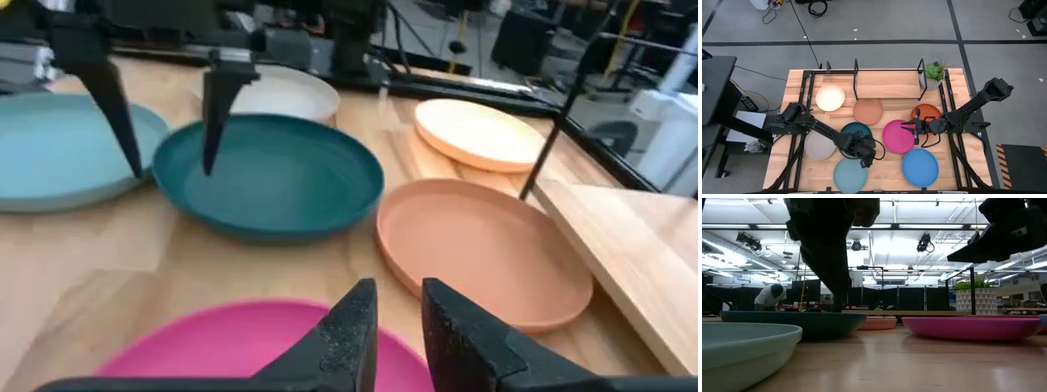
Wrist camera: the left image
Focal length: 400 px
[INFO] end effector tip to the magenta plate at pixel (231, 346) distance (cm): 16
